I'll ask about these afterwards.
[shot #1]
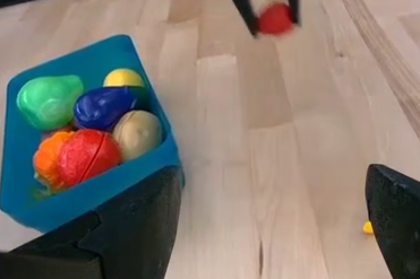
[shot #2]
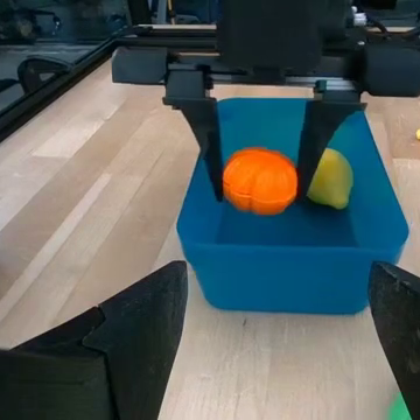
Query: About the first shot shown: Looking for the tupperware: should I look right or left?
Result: left
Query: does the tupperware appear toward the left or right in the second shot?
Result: right
